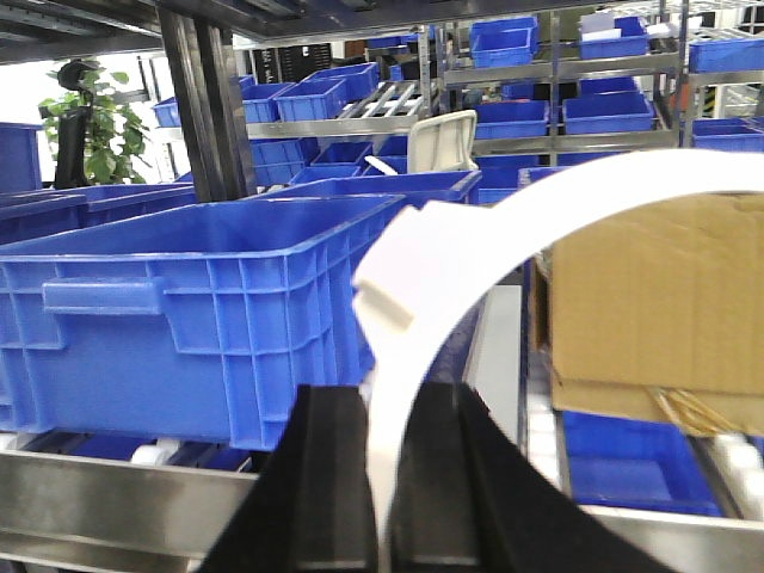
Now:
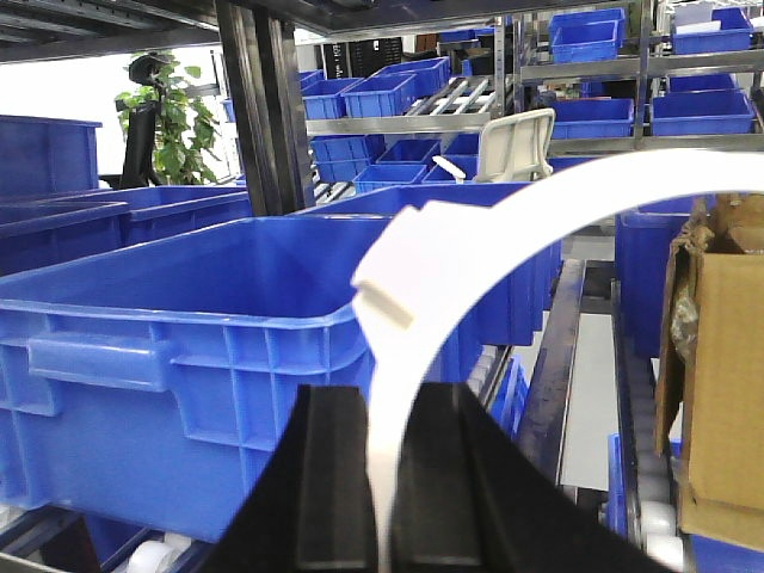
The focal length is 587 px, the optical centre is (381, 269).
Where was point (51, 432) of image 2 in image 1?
[58, 364]
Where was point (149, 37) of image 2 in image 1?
[91, 43]
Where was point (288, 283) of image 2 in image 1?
hidden
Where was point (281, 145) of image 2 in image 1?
[224, 141]
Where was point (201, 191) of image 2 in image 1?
[145, 188]
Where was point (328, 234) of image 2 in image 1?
[273, 214]
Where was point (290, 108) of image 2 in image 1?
[232, 109]
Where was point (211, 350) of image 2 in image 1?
[196, 281]
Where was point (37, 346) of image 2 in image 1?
[50, 289]
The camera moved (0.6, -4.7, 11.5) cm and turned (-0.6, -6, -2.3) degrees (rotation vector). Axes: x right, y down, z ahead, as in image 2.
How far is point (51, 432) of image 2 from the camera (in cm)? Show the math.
Match in image 1: (58, 364)
Lens distortion: small
With the camera's turn undone = (58, 364) rotated by (0.6, 6, 2.3) degrees = (131, 342)
Parallax in y = 342 − 432 = -90 px
Pixels from centre = 342 − 269 = 73 px
Depth = (focal length × move down − pixels from centre × move ahead) / parallax = (587 × (-4.7) − 73 × 11.5) / (-90) = (-2758.9 − 839.5) / (-90) = -3598.4 / (-90) = 40.0 cm
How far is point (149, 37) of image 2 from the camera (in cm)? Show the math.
Match in image 1: (91, 43)
Lens distortion: small
With the camera's turn undone = (91, 43) rotated by (0.6, 6, 2.3) degrees = (172, 36)
Parallax in x = 172 − 149 = 23 px
Pixels from centre = 172 − 381 = -209 px
Depth = (focal length × move right − pixels from centre × move ahead) / parallax = (587 × 0.6 − (-209) × 11.5) / 23 = (352.2 − (-2403.5)) / 23 = 2755.7 / 23 = 119.8 cm
